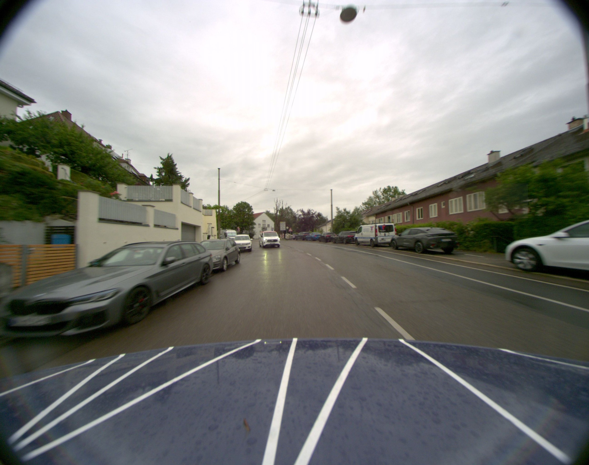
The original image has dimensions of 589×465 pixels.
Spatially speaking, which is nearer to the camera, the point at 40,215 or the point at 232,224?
the point at 40,215

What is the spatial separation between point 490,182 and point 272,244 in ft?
65.8

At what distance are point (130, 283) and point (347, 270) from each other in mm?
6868

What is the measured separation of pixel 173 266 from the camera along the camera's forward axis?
5.12 meters

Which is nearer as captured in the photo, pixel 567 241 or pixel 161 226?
pixel 567 241

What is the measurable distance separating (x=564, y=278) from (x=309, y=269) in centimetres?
757

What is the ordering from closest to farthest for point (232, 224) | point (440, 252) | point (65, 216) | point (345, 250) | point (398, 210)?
point (65, 216) < point (440, 252) < point (345, 250) < point (398, 210) < point (232, 224)

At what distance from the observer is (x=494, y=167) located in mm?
17274

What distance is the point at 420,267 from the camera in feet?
27.6

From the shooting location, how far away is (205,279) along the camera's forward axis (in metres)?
6.89

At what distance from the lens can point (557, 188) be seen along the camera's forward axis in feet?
26.5

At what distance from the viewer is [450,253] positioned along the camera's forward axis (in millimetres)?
11238

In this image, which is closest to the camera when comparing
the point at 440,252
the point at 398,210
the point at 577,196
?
the point at 577,196

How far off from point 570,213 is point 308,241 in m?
27.7

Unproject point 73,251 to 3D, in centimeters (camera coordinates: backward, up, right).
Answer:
(-666, -53, -717)

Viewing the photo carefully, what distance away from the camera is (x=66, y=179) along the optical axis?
1226cm

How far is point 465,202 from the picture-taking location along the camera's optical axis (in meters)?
18.8

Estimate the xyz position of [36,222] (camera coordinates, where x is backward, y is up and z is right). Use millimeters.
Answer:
(-6692, 391, -8387)

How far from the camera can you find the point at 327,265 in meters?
9.80

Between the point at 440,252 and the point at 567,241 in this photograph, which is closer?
the point at 567,241

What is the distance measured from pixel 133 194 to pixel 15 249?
7302 mm

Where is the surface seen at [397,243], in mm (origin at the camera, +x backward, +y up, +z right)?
(-13924, -606, 6871)

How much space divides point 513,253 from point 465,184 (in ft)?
49.1
